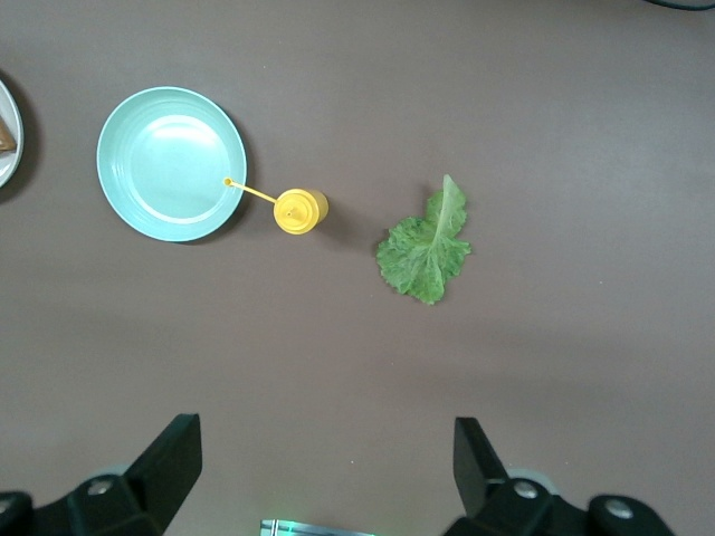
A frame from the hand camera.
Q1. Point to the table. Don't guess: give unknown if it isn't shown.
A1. <324, 448>

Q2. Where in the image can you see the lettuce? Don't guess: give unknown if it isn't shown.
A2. <423, 248>

